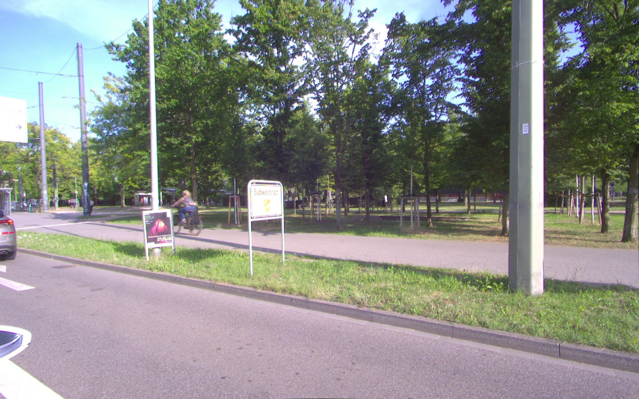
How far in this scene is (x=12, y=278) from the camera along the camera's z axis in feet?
22.5

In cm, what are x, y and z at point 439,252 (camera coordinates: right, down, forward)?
(280, 107, 767)

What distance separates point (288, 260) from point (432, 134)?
768cm

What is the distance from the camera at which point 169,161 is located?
56.6 ft

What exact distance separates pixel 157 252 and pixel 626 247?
37.8 feet

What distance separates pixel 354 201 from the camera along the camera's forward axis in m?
47.9

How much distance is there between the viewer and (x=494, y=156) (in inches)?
376

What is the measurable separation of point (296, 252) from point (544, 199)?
17.5 feet

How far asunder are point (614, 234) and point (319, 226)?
1055 cm

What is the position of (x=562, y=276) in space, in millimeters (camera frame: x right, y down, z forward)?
(4070, 1147, 5484)

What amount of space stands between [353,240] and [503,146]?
4.74 meters

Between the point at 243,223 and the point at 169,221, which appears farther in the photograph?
the point at 243,223

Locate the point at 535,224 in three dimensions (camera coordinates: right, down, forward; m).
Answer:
(3.01, 0.25, 4.56)

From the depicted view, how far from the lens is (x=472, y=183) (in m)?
11.1

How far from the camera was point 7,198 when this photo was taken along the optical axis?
32.2 metres

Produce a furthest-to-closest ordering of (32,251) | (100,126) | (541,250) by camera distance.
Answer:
(100,126) > (32,251) > (541,250)

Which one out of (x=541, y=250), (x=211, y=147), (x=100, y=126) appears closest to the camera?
(x=541, y=250)

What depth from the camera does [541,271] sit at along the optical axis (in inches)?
178

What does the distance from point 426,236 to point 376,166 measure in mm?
6290

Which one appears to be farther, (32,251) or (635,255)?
(32,251)

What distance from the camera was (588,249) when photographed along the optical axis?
7.65m

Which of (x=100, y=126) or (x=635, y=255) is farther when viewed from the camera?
(x=100, y=126)

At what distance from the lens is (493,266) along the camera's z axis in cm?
628
